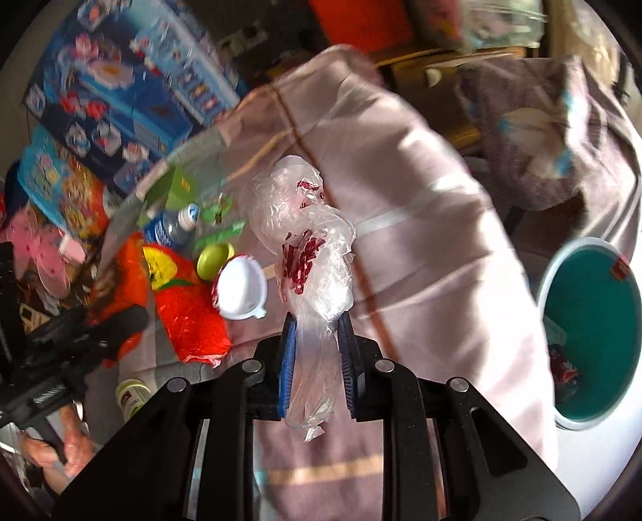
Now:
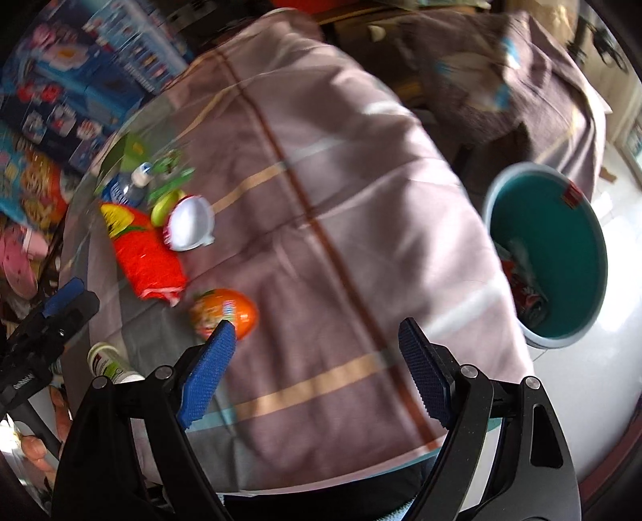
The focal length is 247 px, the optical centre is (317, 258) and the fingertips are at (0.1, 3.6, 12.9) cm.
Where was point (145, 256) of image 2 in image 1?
[189, 317]
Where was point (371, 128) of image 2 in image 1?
[441, 206]
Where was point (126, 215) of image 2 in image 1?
[169, 263]
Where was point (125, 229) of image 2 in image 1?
[169, 283]
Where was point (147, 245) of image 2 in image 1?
[191, 304]
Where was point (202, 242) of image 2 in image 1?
[253, 314]
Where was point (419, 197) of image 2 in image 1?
[486, 301]
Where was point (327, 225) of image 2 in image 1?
[388, 319]
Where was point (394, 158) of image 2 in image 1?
[463, 248]
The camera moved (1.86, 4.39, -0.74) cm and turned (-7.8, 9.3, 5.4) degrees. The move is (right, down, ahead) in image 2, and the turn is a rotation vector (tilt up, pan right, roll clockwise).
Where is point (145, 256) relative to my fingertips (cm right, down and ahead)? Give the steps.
In image 1: (189, 317)
Lens distortion: too large to triangulate
Depth ~ 19.6 cm
Right of the camera ~ -16.6 cm
Down from the camera ~ -0.2 cm
From the fingertips = (right, down, depth) - fingertips = (-16.6, -0.2, 19.6) - (0.1, 3.6, 12.9) = (-16.7, -3.8, 6.7) cm
Between the fingers? no
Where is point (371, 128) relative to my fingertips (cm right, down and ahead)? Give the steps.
In image 1: (441, 206)
Lens distortion: too large to triangulate
Depth ~ 20.7 cm
Right of the camera ~ 5.1 cm
Down from the camera ~ -12.4 cm
From the fingertips = (right, down, depth) - fingertips = (5.1, -12.4, 20.7) - (0.1, 3.6, 12.9) = (5.0, -16.0, 7.8) cm
Between the fingers? no
